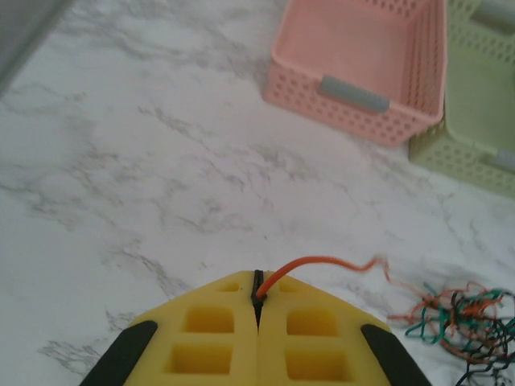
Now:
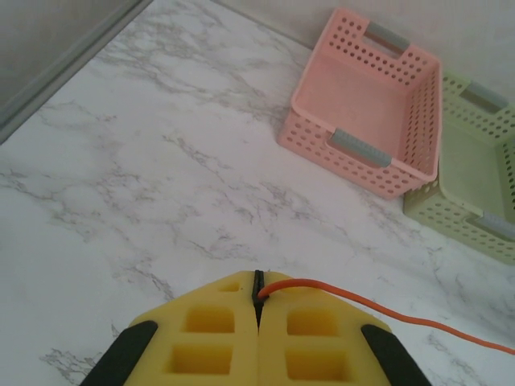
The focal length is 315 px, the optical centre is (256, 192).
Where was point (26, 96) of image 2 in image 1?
out of view
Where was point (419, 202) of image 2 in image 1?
[425, 147]
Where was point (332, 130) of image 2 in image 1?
[320, 78]
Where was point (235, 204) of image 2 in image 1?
[223, 172]
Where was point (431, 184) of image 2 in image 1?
[437, 126]
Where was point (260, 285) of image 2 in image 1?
on the gripper
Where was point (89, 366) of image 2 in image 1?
[88, 354]
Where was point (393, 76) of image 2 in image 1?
[391, 7]
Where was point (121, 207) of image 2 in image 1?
[101, 189]
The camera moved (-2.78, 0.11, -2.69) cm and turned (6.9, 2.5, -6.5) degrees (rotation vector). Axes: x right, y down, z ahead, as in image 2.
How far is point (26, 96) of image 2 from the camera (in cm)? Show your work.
Same point in image 1: out of view, so can't triangulate
Depth ≈ 38.2 cm
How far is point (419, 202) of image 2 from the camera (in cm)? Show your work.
Same point in image 1: (425, 147)
Lens distortion: small
With the camera's turn undone = (425, 147) rotated by (-6.9, -2.5, 6.5) degrees = (408, 204)
Shift in x = 408 - 419 = -11 px
Pixels from centre = 408 - 256 = 152 px
Depth = (focal length × move right - pixels from centre × move ahead) / shift = (315 × (-2.78) - 152 × (-2.69)) / (-11) = (-875.7 - (-408.88)) / (-11) = -466.82 / (-11) = 42.4 cm
